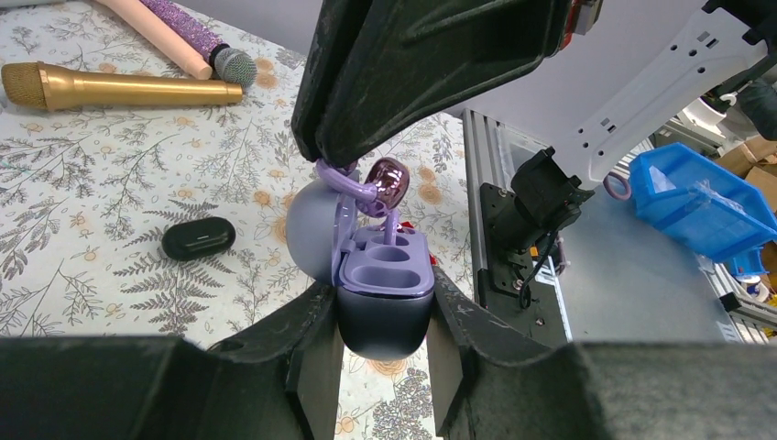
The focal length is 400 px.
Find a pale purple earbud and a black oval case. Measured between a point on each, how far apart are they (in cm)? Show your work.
Pale purple earbud: pixel (389, 176), depth ≈ 12.9 cm
Black oval case: pixel (198, 238), depth ≈ 37.5 cm
Gap in the image plane ≈ 18.6 cm
Depth gap = 37.5 - 12.9 = 24.6 cm
Straight-line distance = √(gap in the image plane² + depth gap²) = √(18.6² + 24.6²) = 30.8 cm
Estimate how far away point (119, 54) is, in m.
0.512
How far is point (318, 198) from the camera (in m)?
0.107
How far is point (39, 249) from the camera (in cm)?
33.7
